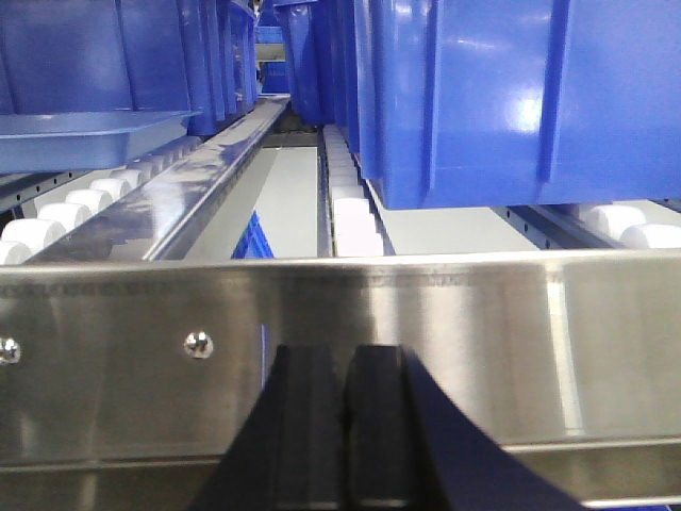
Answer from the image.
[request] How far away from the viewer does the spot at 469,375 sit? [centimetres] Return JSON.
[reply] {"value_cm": 18.1}
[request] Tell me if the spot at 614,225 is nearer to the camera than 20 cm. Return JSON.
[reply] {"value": false}
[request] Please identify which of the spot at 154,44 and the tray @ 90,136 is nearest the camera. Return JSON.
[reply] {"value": "tray @ 90,136"}
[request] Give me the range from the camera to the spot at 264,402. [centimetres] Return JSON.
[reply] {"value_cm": 9.1}
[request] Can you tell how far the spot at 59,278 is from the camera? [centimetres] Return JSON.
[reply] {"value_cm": 17.1}
